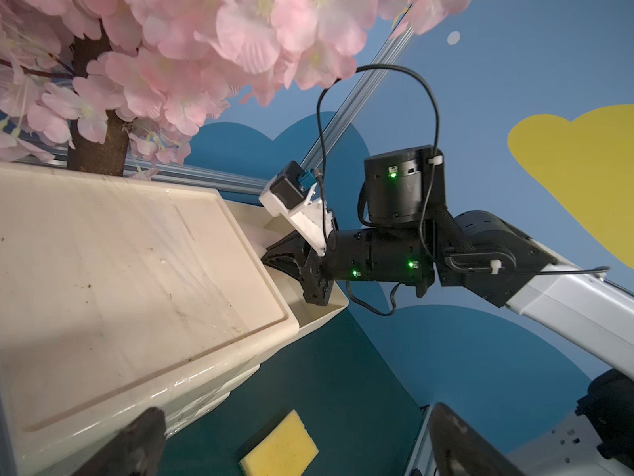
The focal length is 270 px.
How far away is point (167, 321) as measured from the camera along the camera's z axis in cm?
17.0

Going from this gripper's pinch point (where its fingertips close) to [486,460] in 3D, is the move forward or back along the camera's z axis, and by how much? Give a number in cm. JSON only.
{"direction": "back", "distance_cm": 2.5}

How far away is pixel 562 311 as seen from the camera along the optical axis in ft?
0.826

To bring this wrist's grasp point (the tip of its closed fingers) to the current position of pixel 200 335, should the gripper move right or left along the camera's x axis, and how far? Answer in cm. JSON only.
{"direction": "left", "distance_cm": 7.5}

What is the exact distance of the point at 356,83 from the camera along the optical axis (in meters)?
0.739

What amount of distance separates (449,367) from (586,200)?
1.390ft

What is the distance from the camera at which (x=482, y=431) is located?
638mm

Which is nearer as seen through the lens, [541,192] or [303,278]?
[303,278]

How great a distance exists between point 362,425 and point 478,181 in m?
0.543

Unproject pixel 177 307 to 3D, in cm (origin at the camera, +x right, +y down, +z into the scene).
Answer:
(-10.0, 4.7, 18.1)

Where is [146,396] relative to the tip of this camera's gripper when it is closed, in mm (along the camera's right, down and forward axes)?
(-86, 25, 43)

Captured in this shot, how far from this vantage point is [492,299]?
0.838ft

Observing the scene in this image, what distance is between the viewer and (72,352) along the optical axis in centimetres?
12.5

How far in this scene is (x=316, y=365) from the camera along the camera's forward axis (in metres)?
0.532

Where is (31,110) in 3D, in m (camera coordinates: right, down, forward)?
(-0.193, -0.081, 0.171)

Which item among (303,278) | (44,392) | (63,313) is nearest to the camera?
(44,392)

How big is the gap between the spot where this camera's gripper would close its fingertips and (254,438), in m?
0.359

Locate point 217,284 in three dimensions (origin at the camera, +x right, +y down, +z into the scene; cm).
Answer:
(-8.5, 3.8, 21.7)

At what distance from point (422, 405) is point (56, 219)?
81.4 centimetres

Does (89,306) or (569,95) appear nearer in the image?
(89,306)

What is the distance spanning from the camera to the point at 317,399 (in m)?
0.481

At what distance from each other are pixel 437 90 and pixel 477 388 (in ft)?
2.156

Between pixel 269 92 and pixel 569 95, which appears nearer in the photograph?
pixel 269 92

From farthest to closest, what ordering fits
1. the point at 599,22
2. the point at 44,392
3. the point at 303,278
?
the point at 599,22, the point at 303,278, the point at 44,392

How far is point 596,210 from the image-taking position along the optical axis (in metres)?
0.542

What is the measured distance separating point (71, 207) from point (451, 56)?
0.756 meters

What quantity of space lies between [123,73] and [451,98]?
67.1 centimetres
